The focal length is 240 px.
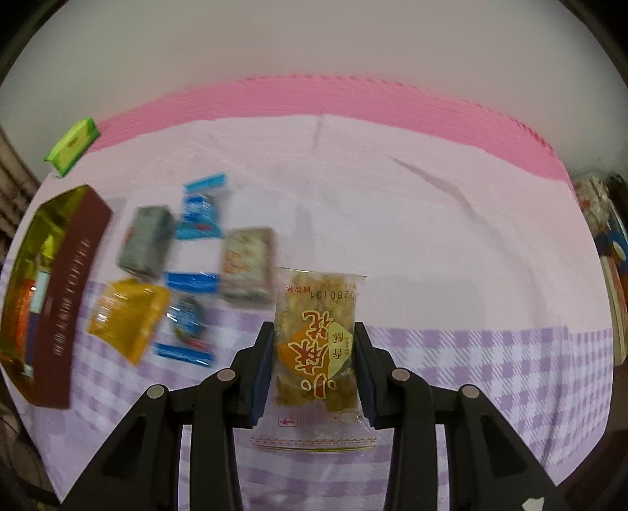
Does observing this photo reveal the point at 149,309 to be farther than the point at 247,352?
Yes

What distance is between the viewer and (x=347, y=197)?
0.194m

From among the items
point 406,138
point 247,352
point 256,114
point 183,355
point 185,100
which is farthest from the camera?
point 185,100

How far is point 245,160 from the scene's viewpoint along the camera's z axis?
0.218 metres

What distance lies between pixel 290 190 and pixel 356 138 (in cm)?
10.5

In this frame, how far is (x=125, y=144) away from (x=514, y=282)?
538 millimetres

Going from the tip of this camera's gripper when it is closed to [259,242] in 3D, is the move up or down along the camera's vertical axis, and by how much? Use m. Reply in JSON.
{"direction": "up", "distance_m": 0.053}

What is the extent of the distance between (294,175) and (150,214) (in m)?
0.130

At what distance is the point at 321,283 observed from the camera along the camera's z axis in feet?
0.381

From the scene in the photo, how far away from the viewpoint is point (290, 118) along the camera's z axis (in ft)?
0.829

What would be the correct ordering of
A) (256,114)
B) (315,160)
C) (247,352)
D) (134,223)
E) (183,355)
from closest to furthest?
(247,352) → (183,355) → (134,223) → (315,160) → (256,114)

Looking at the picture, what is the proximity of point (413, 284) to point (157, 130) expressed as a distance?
39.5cm

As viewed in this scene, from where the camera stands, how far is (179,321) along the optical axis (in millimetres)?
133

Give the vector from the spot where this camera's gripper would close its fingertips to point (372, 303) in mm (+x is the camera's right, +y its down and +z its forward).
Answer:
(38, -13, 26)

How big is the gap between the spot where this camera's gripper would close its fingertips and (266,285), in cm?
4.1

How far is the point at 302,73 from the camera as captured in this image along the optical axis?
1.014 feet

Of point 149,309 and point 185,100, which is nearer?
point 149,309

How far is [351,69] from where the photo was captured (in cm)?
29.5

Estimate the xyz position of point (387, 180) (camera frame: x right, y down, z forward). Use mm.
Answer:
(68, -79, 203)

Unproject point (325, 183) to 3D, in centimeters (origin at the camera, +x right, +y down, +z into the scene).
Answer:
(1.1, -7.3, 20.1)

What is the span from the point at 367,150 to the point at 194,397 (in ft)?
0.804

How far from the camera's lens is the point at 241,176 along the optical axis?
0.208 metres

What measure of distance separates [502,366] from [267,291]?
0.599 feet

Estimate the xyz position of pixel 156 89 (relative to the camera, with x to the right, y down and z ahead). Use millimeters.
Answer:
(-316, -361, 310)

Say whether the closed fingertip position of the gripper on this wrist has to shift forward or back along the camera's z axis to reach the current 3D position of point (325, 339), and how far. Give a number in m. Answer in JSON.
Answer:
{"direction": "back", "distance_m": 0.028}

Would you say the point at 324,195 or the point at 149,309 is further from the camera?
the point at 324,195

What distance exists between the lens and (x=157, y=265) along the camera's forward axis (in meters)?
0.158
